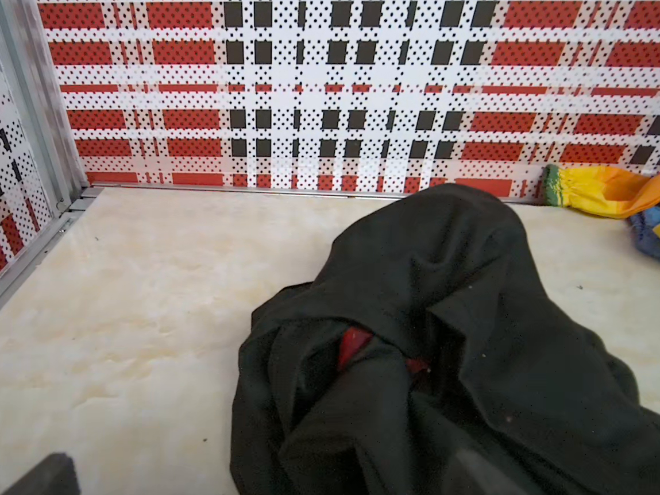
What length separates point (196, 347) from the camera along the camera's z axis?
0.263 meters

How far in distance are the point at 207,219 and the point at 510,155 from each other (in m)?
0.371

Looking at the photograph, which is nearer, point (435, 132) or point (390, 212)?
point (390, 212)

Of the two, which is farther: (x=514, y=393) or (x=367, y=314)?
(x=367, y=314)

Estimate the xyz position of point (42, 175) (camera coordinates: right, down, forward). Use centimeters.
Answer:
(-34.8, -8.3, 41.6)

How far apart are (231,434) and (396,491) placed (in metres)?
0.106

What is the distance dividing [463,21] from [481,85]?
0.069 metres

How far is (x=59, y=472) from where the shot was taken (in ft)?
0.261

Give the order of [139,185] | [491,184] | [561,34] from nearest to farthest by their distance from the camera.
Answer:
[561,34], [139,185], [491,184]

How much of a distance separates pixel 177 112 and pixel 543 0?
1.283 feet

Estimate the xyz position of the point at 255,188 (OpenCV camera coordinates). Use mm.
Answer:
(-100, -73, 504)

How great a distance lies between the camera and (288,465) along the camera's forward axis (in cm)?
15.1

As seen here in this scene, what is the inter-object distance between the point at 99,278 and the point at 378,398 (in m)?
0.262

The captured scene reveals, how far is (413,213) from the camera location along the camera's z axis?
24.1 cm

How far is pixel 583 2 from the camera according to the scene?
17.04 inches

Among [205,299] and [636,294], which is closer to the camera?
[205,299]

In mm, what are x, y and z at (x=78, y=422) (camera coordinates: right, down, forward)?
(-150, 98, 207)

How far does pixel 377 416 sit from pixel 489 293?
8.6 cm

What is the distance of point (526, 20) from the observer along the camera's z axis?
0.435 meters

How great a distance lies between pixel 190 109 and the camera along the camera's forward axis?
0.441 metres

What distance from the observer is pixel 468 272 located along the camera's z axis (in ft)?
0.725

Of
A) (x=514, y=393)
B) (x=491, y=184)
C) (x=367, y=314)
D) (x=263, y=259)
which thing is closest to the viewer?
(x=514, y=393)

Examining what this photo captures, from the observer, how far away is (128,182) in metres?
0.480
